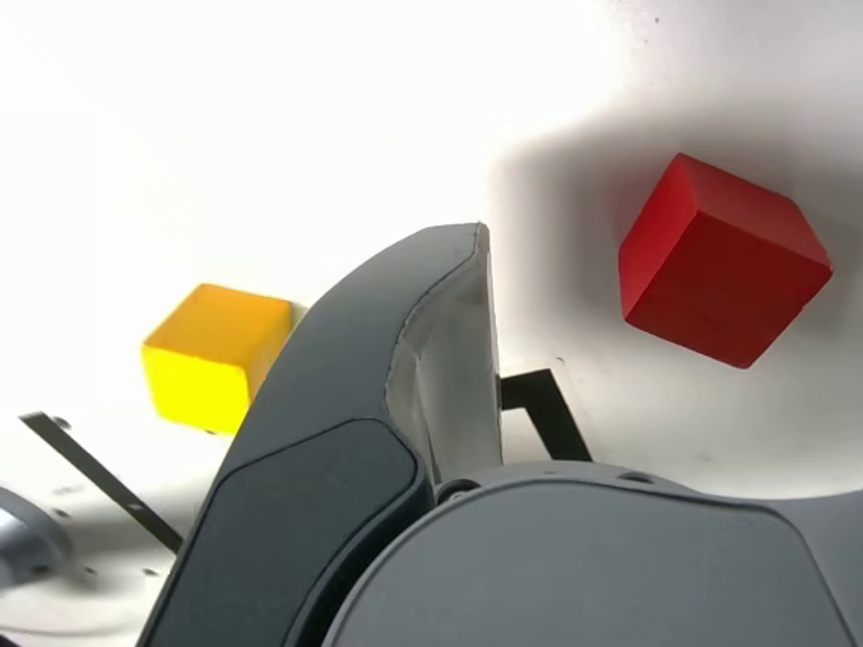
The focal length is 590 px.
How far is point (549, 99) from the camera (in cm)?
17.7
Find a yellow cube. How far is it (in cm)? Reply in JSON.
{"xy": [216, 353], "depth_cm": 21.0}
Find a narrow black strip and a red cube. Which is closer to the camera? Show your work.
Narrow black strip: pixel (94, 478), depth ≈ 34.1 cm
Red cube: pixel (724, 261), depth ≈ 15.2 cm
Comparison: 15.2 < 34.1
Closer: red cube
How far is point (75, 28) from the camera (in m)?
0.187
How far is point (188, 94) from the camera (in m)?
0.194
